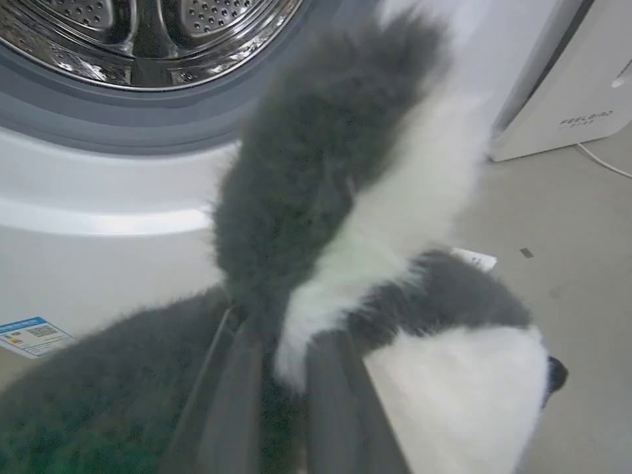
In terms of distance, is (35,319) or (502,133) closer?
(35,319)

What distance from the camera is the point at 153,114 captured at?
0.26m

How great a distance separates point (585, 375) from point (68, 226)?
685 mm

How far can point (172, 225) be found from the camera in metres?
0.31

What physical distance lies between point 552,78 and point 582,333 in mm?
434

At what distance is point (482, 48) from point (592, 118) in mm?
641

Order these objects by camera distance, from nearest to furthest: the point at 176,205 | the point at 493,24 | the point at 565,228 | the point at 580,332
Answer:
the point at 493,24 → the point at 176,205 → the point at 580,332 → the point at 565,228

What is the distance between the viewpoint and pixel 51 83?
23.9 cm

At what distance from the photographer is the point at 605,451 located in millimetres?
429

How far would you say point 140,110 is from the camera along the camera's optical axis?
10.36 inches

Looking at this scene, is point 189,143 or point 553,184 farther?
point 553,184

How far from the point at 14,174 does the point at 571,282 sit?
776 mm

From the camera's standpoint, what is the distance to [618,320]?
0.54 metres

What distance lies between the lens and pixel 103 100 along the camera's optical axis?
10.25 inches

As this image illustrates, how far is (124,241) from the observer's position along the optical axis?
0.980 feet

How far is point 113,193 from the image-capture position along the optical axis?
27.6cm

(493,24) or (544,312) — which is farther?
(544,312)

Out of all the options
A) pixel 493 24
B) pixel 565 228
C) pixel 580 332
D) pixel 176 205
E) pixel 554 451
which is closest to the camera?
pixel 493 24

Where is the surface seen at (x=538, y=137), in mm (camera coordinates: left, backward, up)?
(-471, -707, 211)

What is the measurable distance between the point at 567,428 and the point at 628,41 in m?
0.62

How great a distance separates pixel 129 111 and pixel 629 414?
0.72 meters

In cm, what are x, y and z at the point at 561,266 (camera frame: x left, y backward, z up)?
(-43.9, -60.2, -5.3)

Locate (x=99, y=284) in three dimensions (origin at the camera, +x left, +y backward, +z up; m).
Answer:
(0.239, -0.338, -0.053)
